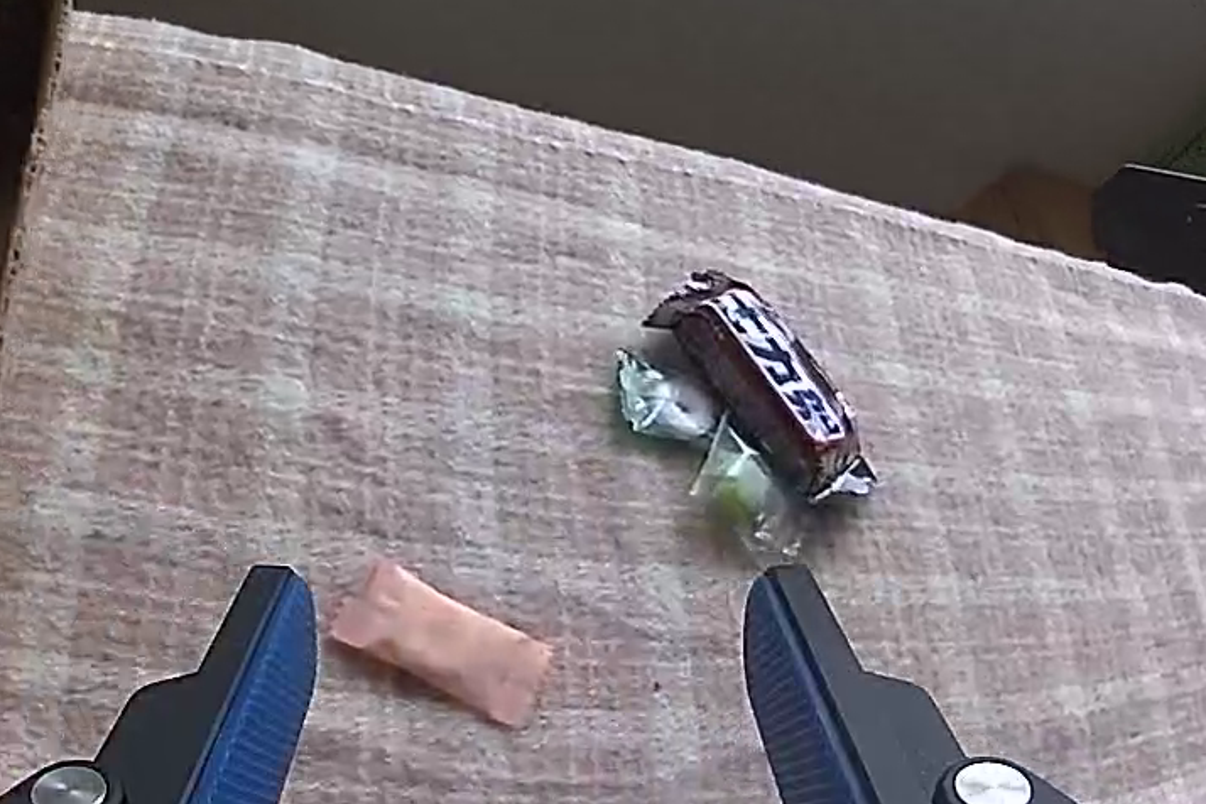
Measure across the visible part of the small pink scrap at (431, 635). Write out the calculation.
Actual size: about 4.8 cm
Edge pixels: (352, 595), (540, 691)
Size in pixels = sqrt((540 - 352)^2 + (691 - 595)^2) = 211 px
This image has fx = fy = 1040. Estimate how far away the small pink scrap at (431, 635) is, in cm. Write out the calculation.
Depth = focal length * actual size / size in pixels = 1040 * 4.8 / 211 = 23.7 cm
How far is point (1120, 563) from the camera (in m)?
0.324
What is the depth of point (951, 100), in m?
0.845
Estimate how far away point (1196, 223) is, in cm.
14.7
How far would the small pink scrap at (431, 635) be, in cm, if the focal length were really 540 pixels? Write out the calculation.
Depth = focal length * actual size / size in pixels = 540 * 4.8 / 211 = 12.3 cm
